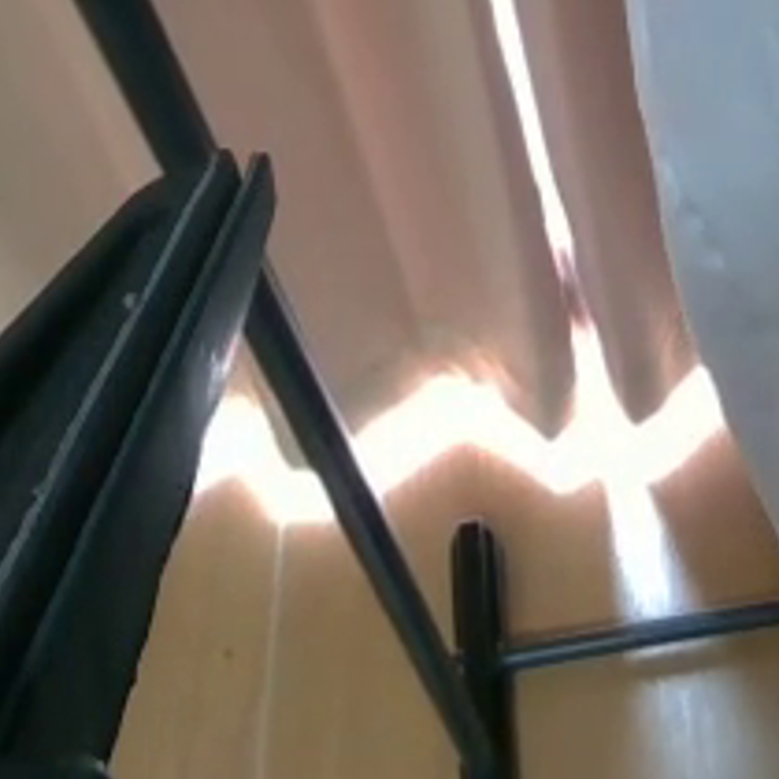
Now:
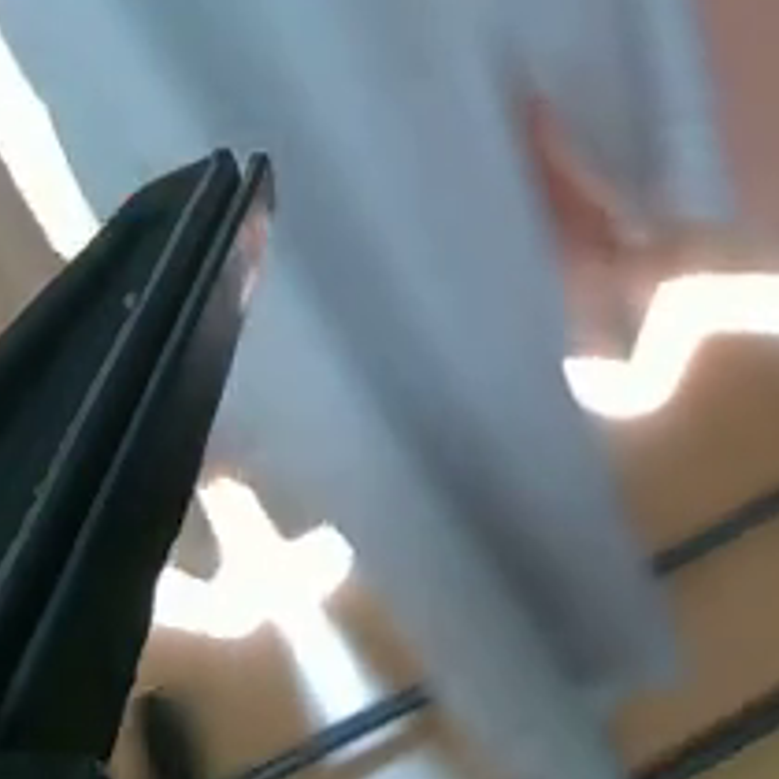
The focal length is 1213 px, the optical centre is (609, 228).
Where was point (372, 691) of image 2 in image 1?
[691, 598]
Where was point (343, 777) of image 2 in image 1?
[642, 673]
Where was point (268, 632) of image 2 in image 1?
[599, 500]
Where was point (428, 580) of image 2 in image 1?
out of view
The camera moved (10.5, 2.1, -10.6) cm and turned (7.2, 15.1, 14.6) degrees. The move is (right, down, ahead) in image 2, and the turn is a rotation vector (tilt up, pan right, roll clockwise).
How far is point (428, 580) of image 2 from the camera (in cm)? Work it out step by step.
Same point in image 1: out of view, so can't triangulate
Depth by eye: about 48.8 cm
